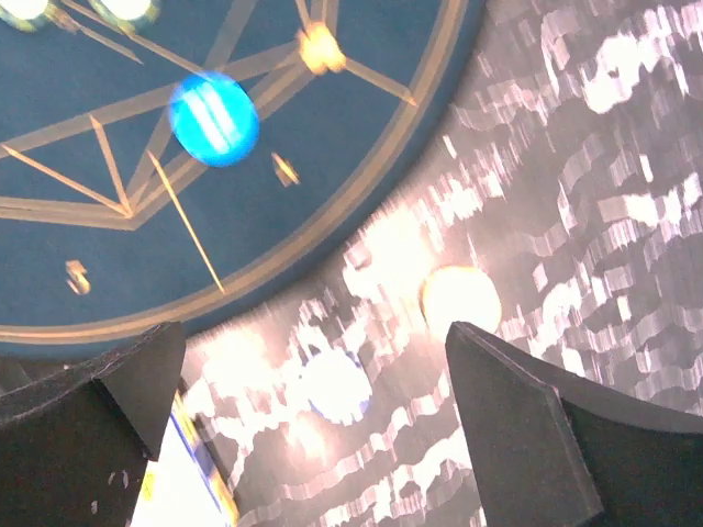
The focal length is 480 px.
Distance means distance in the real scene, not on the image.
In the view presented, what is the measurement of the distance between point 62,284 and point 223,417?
5.34 inches

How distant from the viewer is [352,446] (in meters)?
0.317

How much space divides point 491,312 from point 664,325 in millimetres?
116

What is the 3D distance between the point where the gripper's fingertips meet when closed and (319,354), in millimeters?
167

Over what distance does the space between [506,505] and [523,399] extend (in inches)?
1.09

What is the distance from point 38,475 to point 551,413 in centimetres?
8.4

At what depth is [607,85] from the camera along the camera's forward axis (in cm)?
30.8

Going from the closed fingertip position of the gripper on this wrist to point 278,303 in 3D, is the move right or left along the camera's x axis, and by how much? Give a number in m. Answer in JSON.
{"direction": "left", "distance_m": 0.036}

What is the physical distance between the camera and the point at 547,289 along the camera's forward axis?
0.316m

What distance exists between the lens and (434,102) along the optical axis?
0.976 feet

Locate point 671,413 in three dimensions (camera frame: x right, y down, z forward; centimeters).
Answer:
(5.1, 2.4, 7.8)

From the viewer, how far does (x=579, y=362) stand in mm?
321

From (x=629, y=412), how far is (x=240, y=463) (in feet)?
0.944

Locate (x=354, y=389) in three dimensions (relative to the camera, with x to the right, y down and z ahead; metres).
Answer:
(0.001, 0.080, 0.305)

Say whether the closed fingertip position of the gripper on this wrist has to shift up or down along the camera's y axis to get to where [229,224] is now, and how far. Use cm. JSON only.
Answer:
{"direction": "up", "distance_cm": 4.5}

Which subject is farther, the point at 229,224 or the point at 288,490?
the point at 288,490

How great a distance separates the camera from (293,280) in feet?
0.993

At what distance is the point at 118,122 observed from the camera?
0.943 feet

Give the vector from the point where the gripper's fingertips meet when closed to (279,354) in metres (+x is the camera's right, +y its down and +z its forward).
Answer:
(-0.036, 0.039, 0.161)

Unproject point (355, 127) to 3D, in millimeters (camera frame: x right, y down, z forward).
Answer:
(2, -84, 296)

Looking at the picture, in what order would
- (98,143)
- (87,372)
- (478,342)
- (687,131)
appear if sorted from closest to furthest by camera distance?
(87,372) < (478,342) < (98,143) < (687,131)

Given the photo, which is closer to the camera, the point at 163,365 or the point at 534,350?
the point at 163,365

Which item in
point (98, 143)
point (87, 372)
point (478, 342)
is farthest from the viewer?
point (98, 143)

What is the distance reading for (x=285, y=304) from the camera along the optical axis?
0.306 meters

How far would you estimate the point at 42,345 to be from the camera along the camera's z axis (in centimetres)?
29.5

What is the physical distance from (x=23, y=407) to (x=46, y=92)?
0.280 m

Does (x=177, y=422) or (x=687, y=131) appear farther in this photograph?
(x=687, y=131)
